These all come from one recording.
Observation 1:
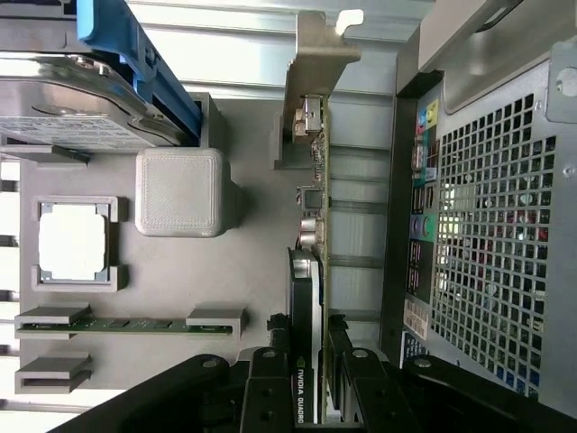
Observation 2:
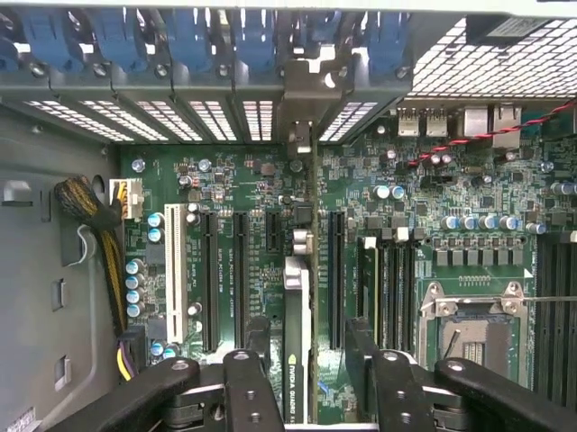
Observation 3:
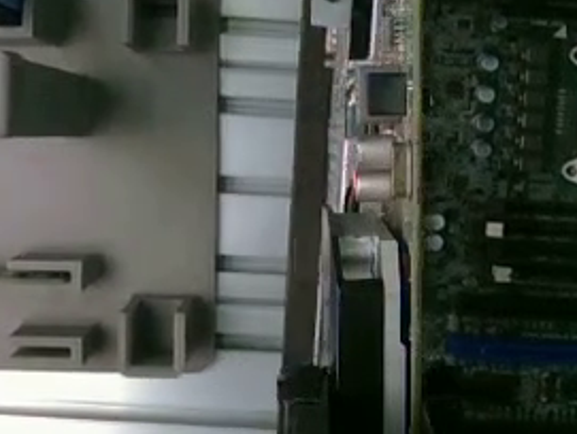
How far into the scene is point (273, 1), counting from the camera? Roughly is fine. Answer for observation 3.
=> Roughly 41 cm.
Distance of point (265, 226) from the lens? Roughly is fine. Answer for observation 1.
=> It's 25 cm away.
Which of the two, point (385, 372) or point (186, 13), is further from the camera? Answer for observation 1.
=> Point (186, 13) is deeper.
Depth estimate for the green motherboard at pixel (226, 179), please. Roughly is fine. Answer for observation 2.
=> That's 23 cm.
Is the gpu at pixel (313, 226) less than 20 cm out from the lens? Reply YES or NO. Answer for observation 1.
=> YES
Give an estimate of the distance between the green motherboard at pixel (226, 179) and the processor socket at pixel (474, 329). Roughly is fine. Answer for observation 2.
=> Around 19 cm.
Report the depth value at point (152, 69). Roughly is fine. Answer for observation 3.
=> The camera is 41 cm from point (152, 69).
